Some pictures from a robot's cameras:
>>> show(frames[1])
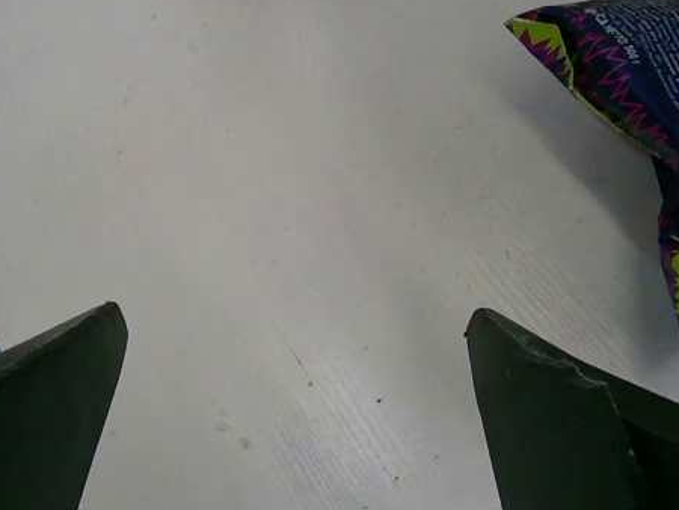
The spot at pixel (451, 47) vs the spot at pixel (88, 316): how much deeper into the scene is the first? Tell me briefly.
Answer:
It's 7.5 in deeper.
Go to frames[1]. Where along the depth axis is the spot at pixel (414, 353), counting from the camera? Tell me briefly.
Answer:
The depth is 11.8 in.
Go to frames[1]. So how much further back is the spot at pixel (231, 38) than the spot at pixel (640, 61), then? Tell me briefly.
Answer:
It's 5.5 in farther away.
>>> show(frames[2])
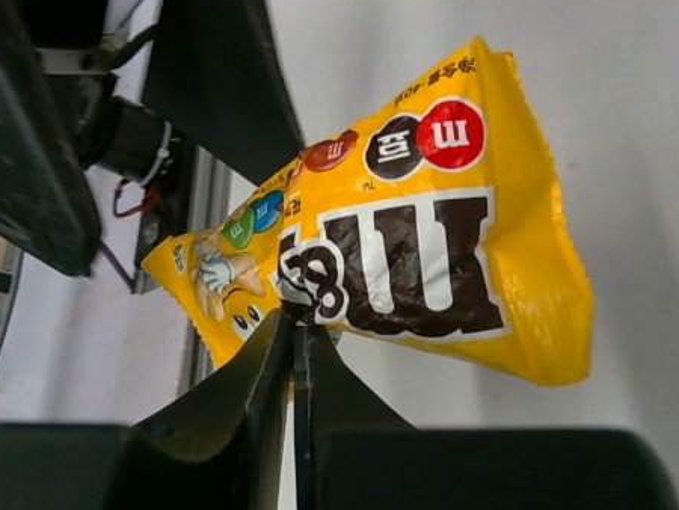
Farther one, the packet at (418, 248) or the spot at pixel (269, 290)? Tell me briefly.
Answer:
Farther: the spot at pixel (269, 290)
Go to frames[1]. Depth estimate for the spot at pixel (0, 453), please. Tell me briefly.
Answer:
It's roughly 3.6 in from the lens.
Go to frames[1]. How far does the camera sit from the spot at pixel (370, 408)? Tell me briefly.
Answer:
Looks like 11.9 in.
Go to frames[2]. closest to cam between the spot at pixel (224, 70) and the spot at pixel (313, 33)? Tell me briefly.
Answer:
the spot at pixel (224, 70)
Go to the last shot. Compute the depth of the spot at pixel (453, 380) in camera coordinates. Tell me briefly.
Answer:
About 9.7 in.
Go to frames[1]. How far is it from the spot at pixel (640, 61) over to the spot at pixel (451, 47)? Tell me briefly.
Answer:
The distance is about 4.8 in.
